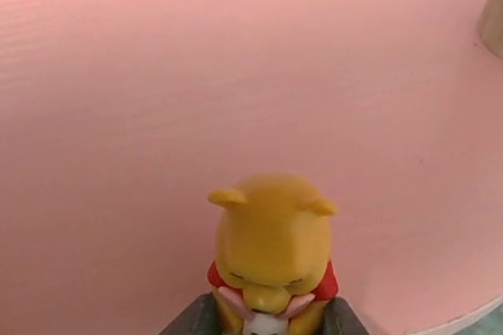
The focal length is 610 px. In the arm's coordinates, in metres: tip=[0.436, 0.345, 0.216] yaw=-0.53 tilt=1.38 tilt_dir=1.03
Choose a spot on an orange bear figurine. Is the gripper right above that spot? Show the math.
Orange bear figurine: pixel (274, 231)
Where the gripper would land: (270, 310)
Offset right in the picture ≈ 0.002 m
Offset up in the picture ≈ 0.001 m
Picture right, in the arm's axes = (cos(yaw), sin(yaw)) = (cos(-0.53), sin(-0.53)) = (0.863, -0.506)
Picture up, in the arm's axes = (-sin(yaw), cos(yaw)) = (0.506, 0.863)
Move = offset right · picture right + offset up · picture up = 0.002 · (0.863, -0.506) + 0.001 · (0.506, 0.863) = (0.002, 0.000) m
Goal = tip + move = (0.436, 0.345) + (0.002, 0.000) = (0.438, 0.345) m
Length of the move = √(0.002² + 0.000²) = 0.002 m
Lined up (within 0.02 m)? 0.002 < 0.02, so yes
